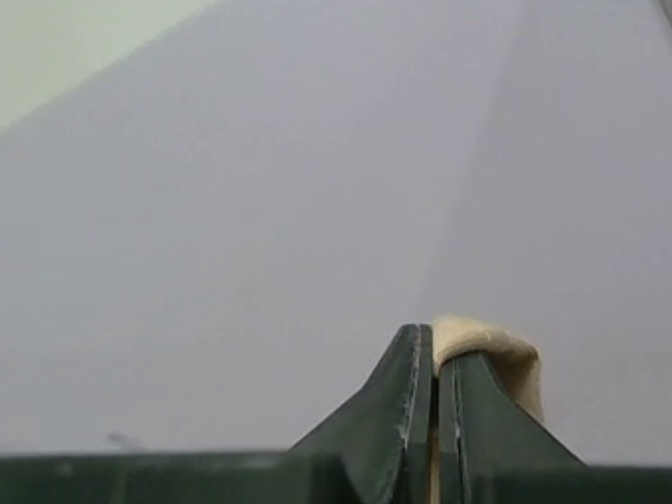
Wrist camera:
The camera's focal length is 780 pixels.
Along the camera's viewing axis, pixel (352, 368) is 85 centimeters out.
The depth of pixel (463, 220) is 80 centimeters.
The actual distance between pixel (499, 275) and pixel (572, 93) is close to 20 centimeters.
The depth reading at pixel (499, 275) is 81 centimeters.
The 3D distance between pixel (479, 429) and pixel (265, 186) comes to 75 centimeters.
